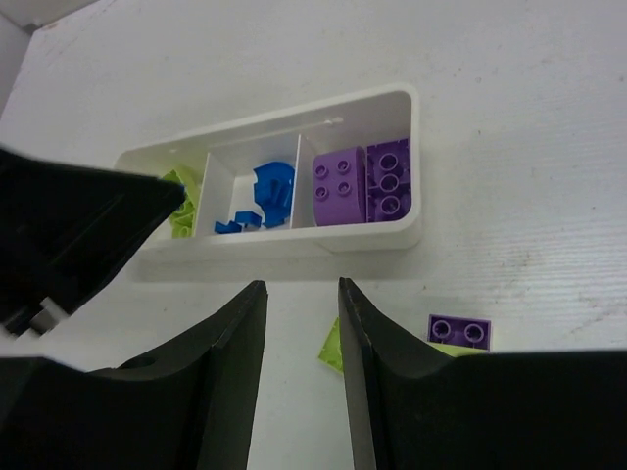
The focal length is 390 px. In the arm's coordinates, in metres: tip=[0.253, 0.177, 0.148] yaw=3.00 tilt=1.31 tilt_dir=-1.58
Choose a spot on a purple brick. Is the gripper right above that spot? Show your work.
Purple brick: pixel (338, 170)
Going straight down, the gripper lands at: (394, 335)
Offset right in the image: about -0.013 m
Offset up in the image: about 0.099 m
Image right, in the arm's axes = (cos(yaw), sin(yaw)) = (cos(3.00), sin(3.00)) = (-0.990, 0.141)
Image up, in the arm's axes = (-sin(yaw), cos(yaw)) = (-0.141, -0.990)
Move = offset right * image right + offset up * image up = -0.013 * (-0.990, 0.141) + 0.099 * (-0.141, -0.990) = (-0.001, -0.100) m
Goal = tip + move = (0.253, 0.177) + (-0.001, -0.100) = (0.252, 0.077) m
Length of the move = sqrt((-0.001)^2 + (-0.100)^2) = 0.100 m
Lined up (within 0.02 m)? 0.100 >= 0.02, so no
